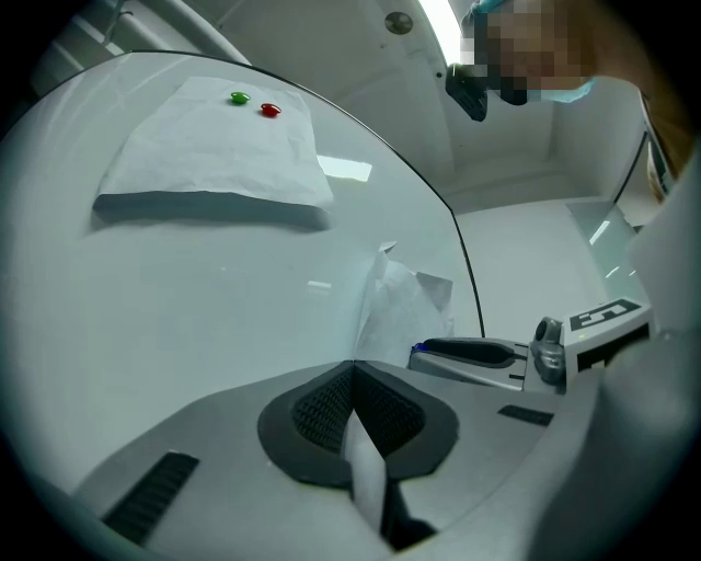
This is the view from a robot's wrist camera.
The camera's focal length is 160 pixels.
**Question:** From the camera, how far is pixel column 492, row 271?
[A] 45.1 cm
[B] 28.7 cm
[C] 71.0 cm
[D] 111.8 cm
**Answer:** [D]

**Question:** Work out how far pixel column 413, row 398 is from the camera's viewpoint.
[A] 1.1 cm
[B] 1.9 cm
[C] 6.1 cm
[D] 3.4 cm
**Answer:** [C]

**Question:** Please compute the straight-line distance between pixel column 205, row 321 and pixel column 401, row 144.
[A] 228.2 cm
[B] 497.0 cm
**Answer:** [A]

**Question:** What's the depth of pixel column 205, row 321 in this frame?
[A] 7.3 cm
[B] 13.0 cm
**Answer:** [A]

